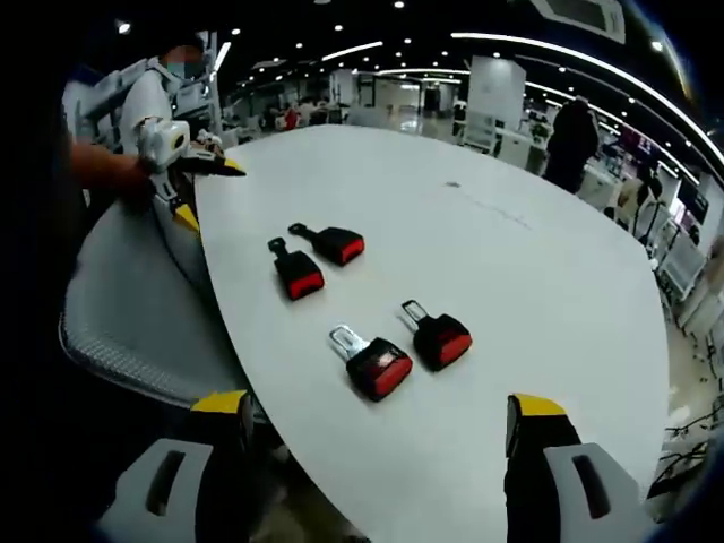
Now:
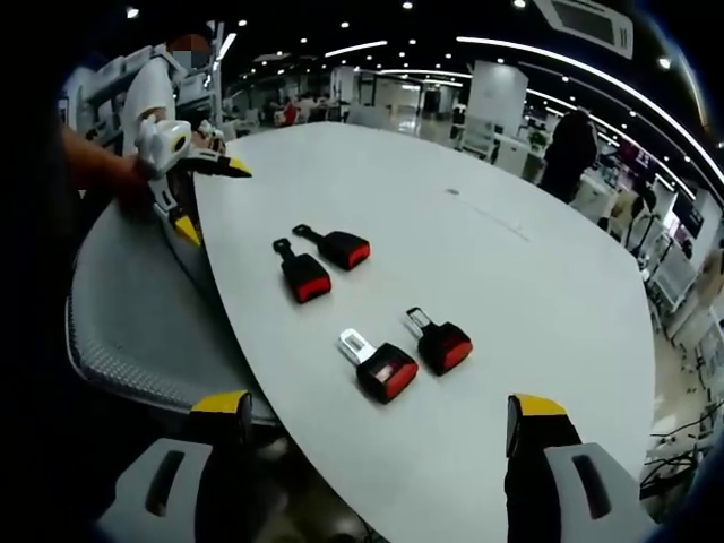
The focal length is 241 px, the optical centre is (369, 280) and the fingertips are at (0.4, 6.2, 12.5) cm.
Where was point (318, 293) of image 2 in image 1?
[311, 290]
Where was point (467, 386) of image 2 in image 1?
[465, 381]
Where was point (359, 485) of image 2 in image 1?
[349, 485]
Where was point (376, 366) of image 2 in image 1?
[366, 362]
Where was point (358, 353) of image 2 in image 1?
[348, 349]
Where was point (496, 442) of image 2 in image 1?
[496, 436]
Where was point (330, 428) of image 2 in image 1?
[320, 425]
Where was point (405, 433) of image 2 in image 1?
[398, 432]
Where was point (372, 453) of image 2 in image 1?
[363, 451]
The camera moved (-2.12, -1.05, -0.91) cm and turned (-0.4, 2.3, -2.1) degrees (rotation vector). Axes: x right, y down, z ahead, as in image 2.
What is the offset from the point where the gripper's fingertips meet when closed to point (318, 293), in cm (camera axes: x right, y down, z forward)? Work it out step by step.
Same point in image 1: (311, 290)
Lens distortion: small
With the camera's turn undone = (311, 290) rotated by (0.4, -2.3, 2.1) degrees = (300, 286)
Disparity in x = 300 - 318 = -18 px
Pixels from centre = 300 - 369 = -69 px
Depth = (focal length * move right - pixels from centre * move ahead) / disparity = (241 * (-2.12) - (-69) * (-0.91)) / (-18) = (-510.92 - 62.79) / (-18) = -573.71 / (-18) = 31.9 cm
Right of the camera = (x - centre x) * depth / focal length = (318 - 369) * 31.9 / 241 = -6.8 cm
Down from the camera = (y - centre y) * depth / focal length = (293 - 280) * 31.9 / 241 = 1.7 cm
From the fingertips = (right, down, depth) - fingertips = (-6.8, 1.7, 31.9) - (0.4, 6.2, 12.5) = (-7.2, -4.5, 19.4) cm
Between the fingers? no
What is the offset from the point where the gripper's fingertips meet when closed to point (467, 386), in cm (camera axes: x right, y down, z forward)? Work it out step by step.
Same point in image 1: (465, 381)
Lens distortion: too large to triangulate
Depth by eye ~ 23.7 cm
Right of the camera ~ 11.1 cm
Down from the camera ~ 12.0 cm
From the fingertips = (right, down, depth) - fingertips = (11.1, 12.0, 23.7) - (0.4, 6.2, 12.5) = (10.7, 5.8, 11.2) cm
Between the fingers? no
